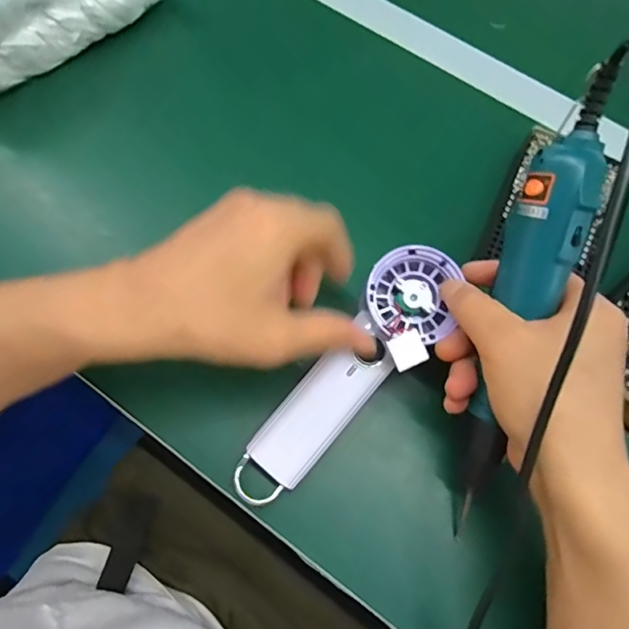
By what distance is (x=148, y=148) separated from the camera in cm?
42.6

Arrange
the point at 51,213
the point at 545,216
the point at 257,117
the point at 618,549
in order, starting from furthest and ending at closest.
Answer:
the point at 257,117 → the point at 51,213 → the point at 545,216 → the point at 618,549

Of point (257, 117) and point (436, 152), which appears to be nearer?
point (257, 117)

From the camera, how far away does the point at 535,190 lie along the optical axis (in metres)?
0.240

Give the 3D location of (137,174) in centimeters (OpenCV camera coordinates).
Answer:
(-16.2, -12.8, 42.3)

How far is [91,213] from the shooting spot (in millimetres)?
409

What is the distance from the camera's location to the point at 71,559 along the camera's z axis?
42.7 cm

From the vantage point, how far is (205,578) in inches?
16.18

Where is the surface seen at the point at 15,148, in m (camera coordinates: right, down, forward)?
(-0.254, -0.142, 0.393)

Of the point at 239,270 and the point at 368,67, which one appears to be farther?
the point at 368,67

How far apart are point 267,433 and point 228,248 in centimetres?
12.7

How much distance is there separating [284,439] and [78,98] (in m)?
0.349

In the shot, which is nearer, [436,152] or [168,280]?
[168,280]

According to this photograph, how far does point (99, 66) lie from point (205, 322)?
0.329m

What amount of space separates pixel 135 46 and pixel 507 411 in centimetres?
43.8

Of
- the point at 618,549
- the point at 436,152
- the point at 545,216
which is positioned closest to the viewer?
the point at 618,549

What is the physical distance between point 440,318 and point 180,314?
16.3 cm

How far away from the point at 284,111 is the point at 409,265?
0.901 feet

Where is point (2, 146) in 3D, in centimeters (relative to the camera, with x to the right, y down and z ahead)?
(-26.7, -14.4, 39.5)

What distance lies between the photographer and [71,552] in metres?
0.441

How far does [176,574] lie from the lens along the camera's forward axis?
41.1 centimetres

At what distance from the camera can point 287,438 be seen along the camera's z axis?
0.963 feet

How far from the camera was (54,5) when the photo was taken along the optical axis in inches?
15.00
